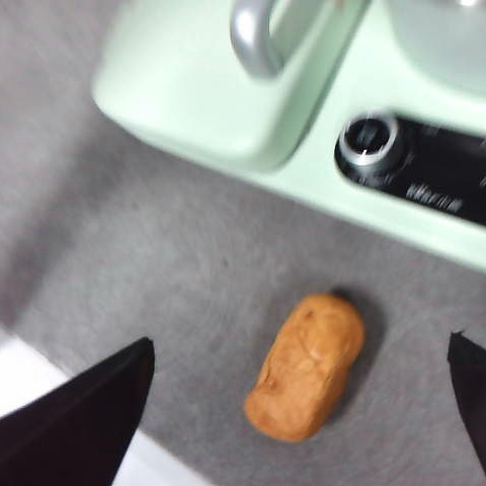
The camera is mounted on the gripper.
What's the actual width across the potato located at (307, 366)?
5 cm

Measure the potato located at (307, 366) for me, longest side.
9 cm

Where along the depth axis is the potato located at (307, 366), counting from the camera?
26 cm

